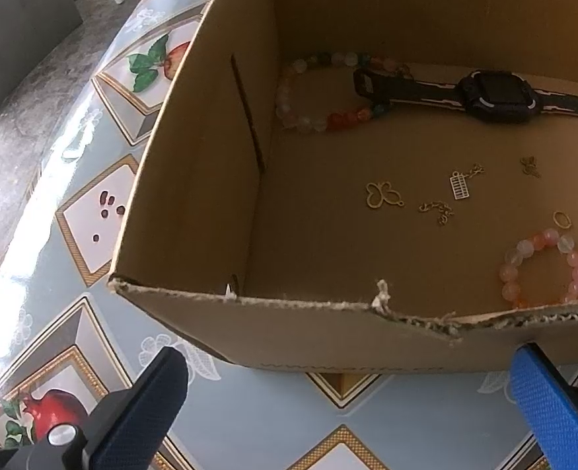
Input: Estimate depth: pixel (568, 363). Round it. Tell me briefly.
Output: That's 16cm.
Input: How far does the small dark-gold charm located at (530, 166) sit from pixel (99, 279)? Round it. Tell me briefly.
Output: About 27cm apart.
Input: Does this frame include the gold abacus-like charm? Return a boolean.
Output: True
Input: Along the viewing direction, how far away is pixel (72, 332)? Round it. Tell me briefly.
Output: Approximately 21cm.
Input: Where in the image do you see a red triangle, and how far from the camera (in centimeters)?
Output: I can't answer that: there isn't a red triangle in the photo.
